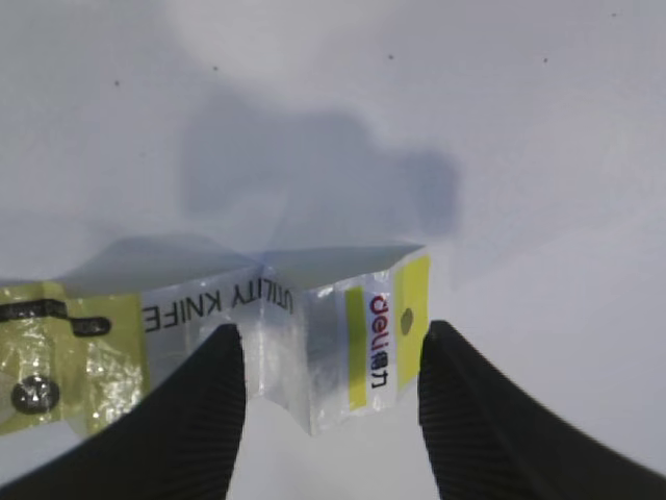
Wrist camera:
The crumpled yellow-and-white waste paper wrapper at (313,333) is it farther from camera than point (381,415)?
No
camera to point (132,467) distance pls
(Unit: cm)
6.6 cm
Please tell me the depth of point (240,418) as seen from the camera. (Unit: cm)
11.2 cm
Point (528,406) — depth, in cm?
8.2 cm
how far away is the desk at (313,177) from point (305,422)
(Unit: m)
0.061 m
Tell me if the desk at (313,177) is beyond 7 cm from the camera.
Yes
